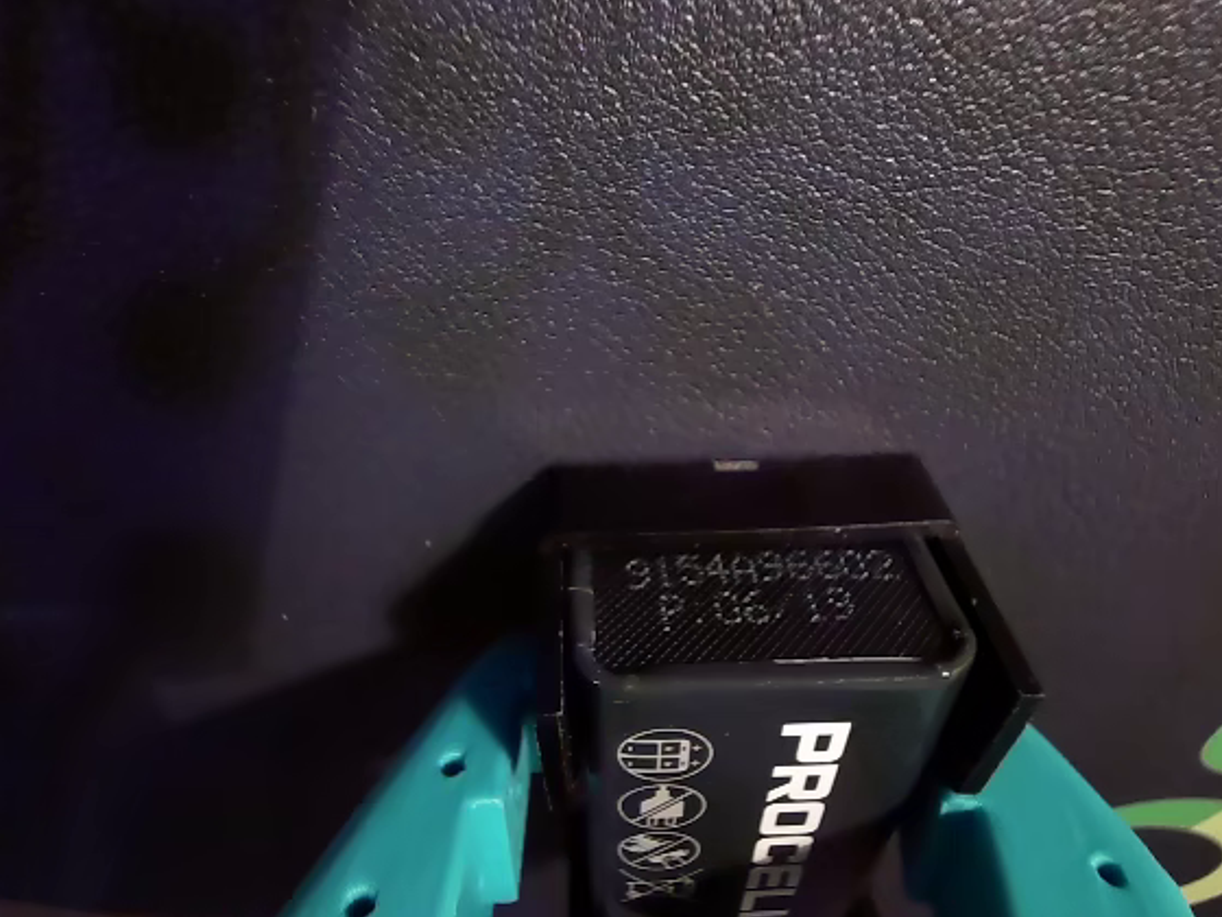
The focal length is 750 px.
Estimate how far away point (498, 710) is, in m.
0.103
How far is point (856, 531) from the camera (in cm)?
9.5
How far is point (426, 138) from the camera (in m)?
0.087
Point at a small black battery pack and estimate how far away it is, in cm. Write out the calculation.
Position in the image: (762, 647)
Edge pixels: (543, 719), (955, 701)
Apparent size = √((955 - 543)² + (719 - 701)²) = 412 px
Real size ≈ 4.5 cm
Distance from the camera = focal length · real size / apparent size = 750 · 4.5 / 412 = 8.2 cm
